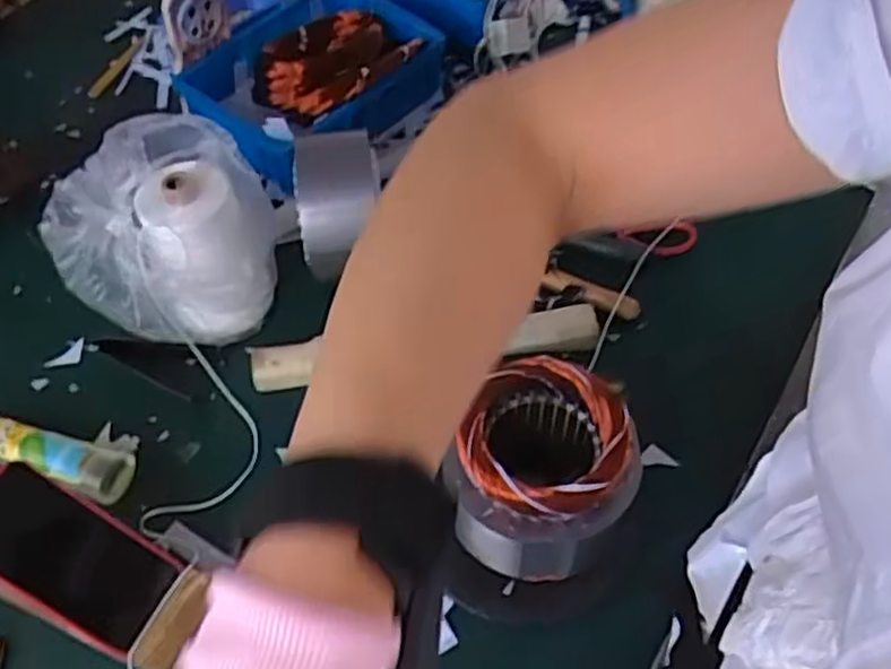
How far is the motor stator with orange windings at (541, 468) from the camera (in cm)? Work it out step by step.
Edge pixels: (541, 354), (541, 581)
True size ≈ 18.2 cm
Size in pixels = 581 - 354 = 227 px
Focal length ≈ 800 px
Distance from the camera = focal length × true size / size in pixels = 800 × 18.2 / 227 = 64.1 cm
